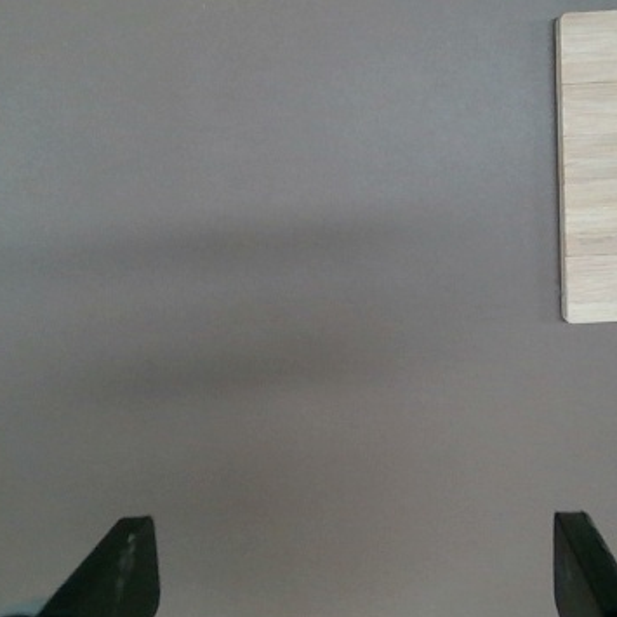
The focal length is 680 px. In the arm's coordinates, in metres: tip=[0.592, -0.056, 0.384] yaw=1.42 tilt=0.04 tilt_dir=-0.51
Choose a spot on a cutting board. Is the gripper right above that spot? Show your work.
Cutting board: at (603, 171)
Where the gripper would land: (388, 278)
Offset right in the image ≈ 0.165 m
Offset up in the image ≈ 0.084 m
Image right, in the arm's axes = (cos(yaw), sin(yaw)) = (cos(1.42), sin(1.42)) = (0.150, 0.989)
Image up, in the arm's axes = (-sin(yaw), cos(yaw)) = (-0.989, 0.150)
Move = offset right × image right + offset up × image up = 0.165 × (0.150, 0.989) + 0.084 × (-0.989, 0.150) = (-0.058, 0.176) m
New position = tip + move = (0.592, -0.056) + (-0.058, 0.176) = (0.534, 0.120) m
Distance to move = √((-0.058)² + 0.176²) = 0.185 m
Lined up (within 0.02 m)? 0.185 ≥ 0.02, so no
